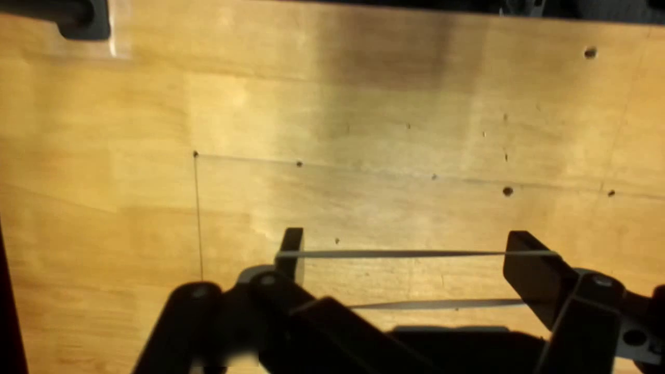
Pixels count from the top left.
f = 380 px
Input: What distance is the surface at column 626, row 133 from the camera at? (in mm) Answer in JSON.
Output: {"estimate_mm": 344}
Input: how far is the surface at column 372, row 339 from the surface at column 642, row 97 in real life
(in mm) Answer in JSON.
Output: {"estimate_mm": 379}
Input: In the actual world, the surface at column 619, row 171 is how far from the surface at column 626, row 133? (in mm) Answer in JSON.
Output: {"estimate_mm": 36}
